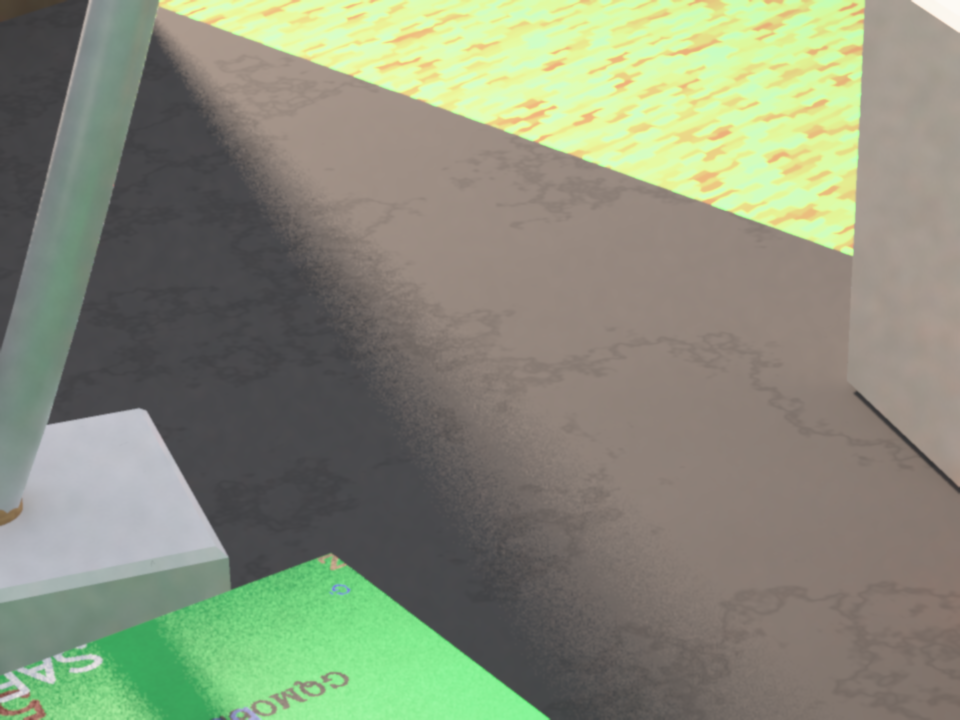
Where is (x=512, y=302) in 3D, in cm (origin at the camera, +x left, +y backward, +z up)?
(-0.8, -72.8, 1.5)

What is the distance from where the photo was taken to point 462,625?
591 mm

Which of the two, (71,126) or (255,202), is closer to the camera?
(71,126)

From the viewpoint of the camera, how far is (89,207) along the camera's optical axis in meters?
0.542

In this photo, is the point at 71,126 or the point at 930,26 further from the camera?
the point at 930,26

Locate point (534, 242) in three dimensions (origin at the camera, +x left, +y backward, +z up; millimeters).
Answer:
(-15, -760, 32)

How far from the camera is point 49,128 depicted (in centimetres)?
83.9

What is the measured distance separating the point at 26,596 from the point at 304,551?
8.1cm

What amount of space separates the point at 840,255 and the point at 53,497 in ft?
0.828

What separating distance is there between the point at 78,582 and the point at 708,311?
0.723 feet

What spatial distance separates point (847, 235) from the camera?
7.233 ft

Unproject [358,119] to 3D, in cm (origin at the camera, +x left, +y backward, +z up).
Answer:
(3.6, -84.0, 7.2)

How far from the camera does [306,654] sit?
20.05 inches

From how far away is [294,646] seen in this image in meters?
0.512

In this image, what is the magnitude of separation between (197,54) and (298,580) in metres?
0.389

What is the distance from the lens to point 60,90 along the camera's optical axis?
86.6 cm

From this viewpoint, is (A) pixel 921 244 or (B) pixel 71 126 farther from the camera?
(A) pixel 921 244

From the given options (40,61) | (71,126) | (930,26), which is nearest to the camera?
(71,126)

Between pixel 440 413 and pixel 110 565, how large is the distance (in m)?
0.133

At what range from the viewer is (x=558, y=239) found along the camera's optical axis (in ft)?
2.500

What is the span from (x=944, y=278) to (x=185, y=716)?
0.218 metres

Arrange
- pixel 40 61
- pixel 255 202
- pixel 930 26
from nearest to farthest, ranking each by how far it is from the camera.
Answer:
pixel 930 26
pixel 255 202
pixel 40 61

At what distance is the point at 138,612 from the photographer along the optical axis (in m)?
0.566
